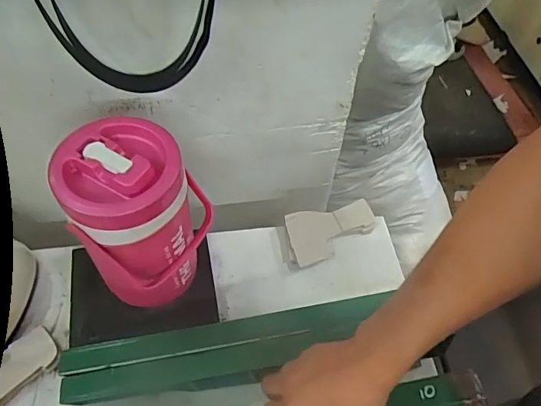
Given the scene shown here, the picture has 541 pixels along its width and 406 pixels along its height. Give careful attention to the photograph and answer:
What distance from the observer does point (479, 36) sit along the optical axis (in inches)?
78.83

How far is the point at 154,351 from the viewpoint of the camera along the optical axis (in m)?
0.557

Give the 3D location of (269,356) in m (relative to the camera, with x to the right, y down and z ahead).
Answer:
(-0.001, 0.188, 0.550)

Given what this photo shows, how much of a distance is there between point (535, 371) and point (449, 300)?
0.735 m

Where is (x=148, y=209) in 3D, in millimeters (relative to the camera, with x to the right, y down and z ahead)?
(-123, 7, 454)

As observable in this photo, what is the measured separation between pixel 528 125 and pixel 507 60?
2.043ft

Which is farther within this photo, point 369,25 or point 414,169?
point 414,169

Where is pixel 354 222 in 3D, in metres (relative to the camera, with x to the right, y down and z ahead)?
(0.135, 0.031, 0.730)

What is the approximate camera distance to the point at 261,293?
0.679m

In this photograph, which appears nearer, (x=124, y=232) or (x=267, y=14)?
(x=124, y=232)

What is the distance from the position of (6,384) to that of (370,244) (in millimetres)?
549

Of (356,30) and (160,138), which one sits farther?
(356,30)

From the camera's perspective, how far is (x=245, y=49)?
620 millimetres

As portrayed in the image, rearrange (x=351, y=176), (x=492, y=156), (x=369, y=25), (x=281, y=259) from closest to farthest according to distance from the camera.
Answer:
(x=369, y=25), (x=281, y=259), (x=351, y=176), (x=492, y=156)

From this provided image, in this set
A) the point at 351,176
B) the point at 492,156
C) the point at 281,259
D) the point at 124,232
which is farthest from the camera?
the point at 492,156

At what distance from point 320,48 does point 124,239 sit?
0.384 meters

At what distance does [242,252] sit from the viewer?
715 mm

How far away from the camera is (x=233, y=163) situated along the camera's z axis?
80.7cm

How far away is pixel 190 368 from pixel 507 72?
87.48 inches

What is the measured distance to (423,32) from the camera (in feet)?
2.399

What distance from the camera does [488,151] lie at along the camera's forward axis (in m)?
1.686

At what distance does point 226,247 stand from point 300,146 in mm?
227

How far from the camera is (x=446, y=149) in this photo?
165.9 cm
